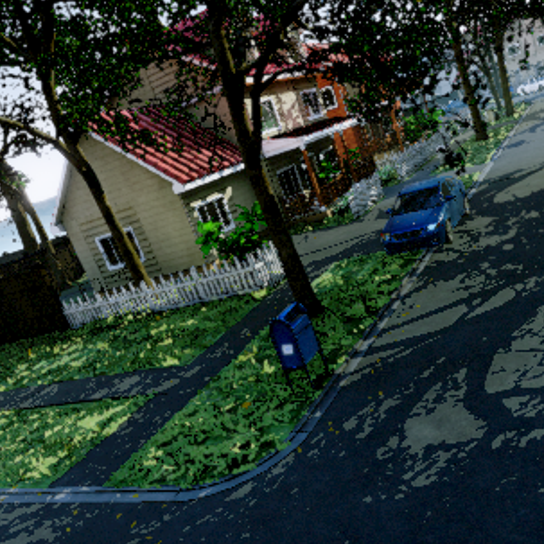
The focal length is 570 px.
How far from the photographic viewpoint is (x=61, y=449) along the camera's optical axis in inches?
411

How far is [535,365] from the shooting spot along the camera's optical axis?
7357mm

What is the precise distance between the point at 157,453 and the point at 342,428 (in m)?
3.02

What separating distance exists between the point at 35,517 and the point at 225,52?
27.9 feet

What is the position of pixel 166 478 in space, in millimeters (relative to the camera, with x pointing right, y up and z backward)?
(-1475, -2934, -7999)

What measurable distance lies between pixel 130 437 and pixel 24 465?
208 centimetres

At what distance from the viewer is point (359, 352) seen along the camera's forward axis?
9934mm

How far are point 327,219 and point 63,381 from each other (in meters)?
13.1

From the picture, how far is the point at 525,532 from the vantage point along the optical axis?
4.71 m

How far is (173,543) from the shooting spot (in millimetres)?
6466

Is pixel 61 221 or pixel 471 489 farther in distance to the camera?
pixel 61 221

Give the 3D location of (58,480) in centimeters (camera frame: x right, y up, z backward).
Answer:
(-340, -338, -923)

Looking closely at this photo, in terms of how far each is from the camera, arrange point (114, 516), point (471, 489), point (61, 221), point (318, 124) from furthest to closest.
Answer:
point (318, 124), point (61, 221), point (114, 516), point (471, 489)

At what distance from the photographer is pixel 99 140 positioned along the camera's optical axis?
2167 centimetres

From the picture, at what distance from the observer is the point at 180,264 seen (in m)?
22.0

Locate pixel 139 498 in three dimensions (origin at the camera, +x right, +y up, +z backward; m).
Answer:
(-1.80, -3.11, -7.75)

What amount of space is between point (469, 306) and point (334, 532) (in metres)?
5.81

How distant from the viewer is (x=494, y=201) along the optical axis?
17633 mm

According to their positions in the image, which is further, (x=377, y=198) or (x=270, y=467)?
(x=377, y=198)

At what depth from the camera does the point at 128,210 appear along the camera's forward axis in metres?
22.2

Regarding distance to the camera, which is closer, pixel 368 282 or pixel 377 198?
pixel 368 282

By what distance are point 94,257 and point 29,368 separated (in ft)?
25.6

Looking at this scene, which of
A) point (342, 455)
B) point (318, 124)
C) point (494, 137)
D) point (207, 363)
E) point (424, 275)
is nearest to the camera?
point (342, 455)
